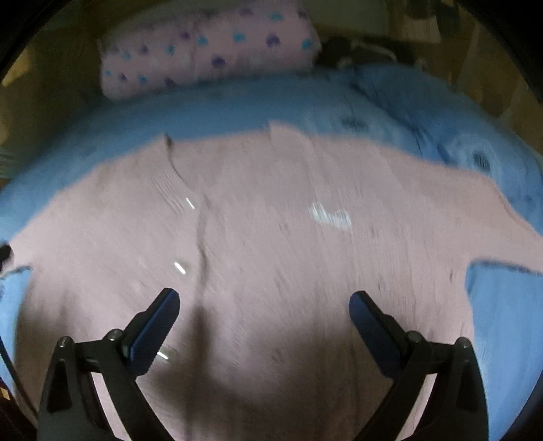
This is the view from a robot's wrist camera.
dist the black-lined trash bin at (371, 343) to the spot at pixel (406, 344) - Not in the image.
the spot at pixel (222, 163) distance from the spot at pixel (120, 209) - 5 inches.
depth to the spot at pixel (305, 394) - 3 inches.
real distance the blue bedsheet at (238, 112) to the spot at pixel (354, 391) - 16 inches.
